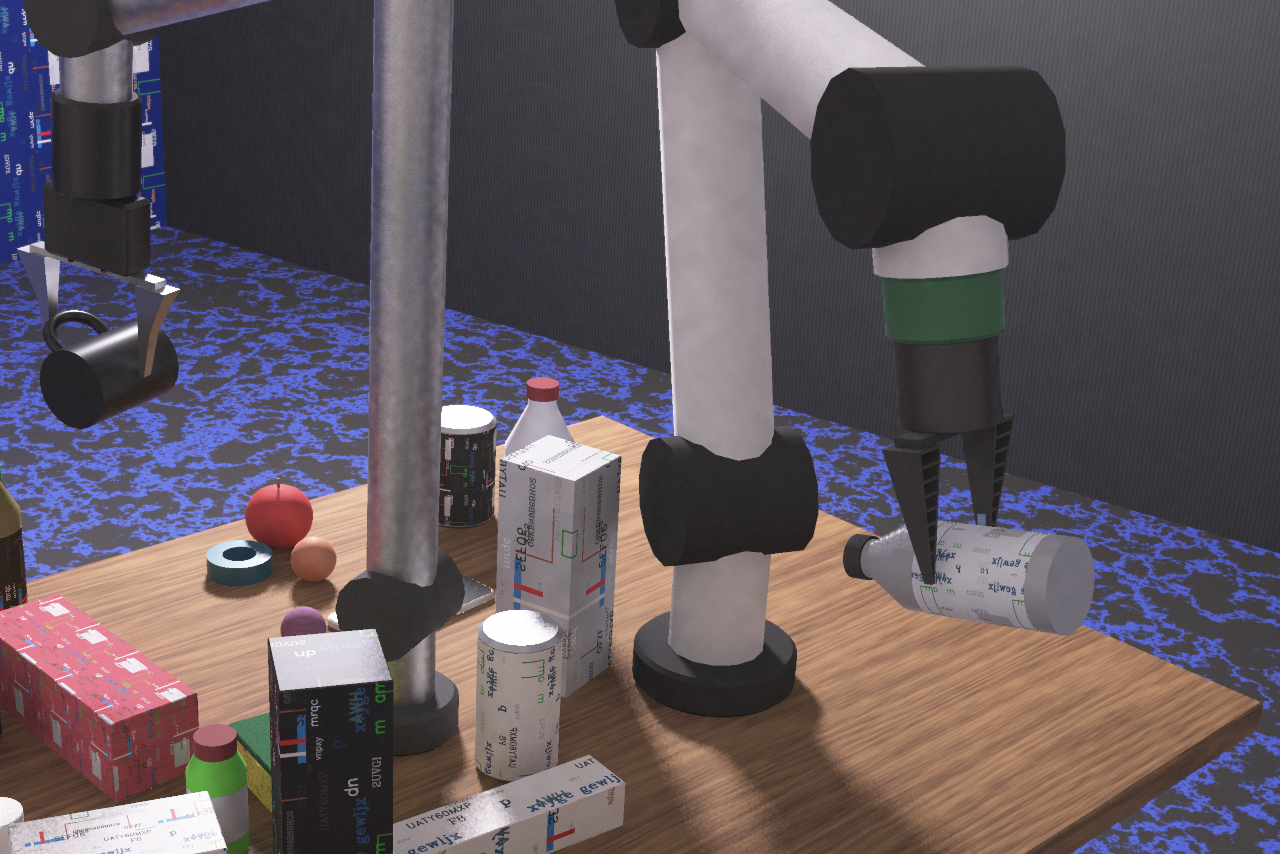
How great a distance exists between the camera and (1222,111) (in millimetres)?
3588

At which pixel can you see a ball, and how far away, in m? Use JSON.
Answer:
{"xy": [313, 559], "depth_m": 1.676}

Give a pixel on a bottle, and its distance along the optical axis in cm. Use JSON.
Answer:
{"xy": [222, 781], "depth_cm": 126.0}

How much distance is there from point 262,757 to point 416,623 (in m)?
0.151

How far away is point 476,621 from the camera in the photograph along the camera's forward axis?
1643 mm

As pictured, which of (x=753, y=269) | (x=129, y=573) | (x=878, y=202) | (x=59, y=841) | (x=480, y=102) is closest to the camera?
(x=878, y=202)

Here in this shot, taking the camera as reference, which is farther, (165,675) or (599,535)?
(599,535)

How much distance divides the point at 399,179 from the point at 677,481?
0.348 meters

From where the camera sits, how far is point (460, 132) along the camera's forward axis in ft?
15.791

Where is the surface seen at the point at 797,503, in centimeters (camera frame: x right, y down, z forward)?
(12.9, 6.3, 147.0)

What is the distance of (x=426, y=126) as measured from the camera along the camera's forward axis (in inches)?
49.44

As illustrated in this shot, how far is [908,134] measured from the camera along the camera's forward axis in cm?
103.9

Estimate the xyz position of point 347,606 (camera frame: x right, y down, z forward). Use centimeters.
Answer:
(-22.8, 14.0, 139.6)

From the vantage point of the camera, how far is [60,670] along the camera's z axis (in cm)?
138.8

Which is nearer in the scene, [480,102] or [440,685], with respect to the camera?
[440,685]

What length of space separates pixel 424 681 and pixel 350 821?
0.286 meters

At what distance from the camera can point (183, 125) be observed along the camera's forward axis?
547.7cm

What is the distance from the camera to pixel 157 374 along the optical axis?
148.4 centimetres

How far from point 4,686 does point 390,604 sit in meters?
0.337
